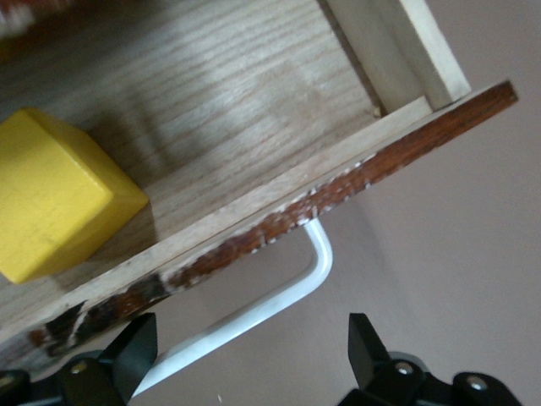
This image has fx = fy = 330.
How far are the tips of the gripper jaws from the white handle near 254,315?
Something like 2.0 cm.

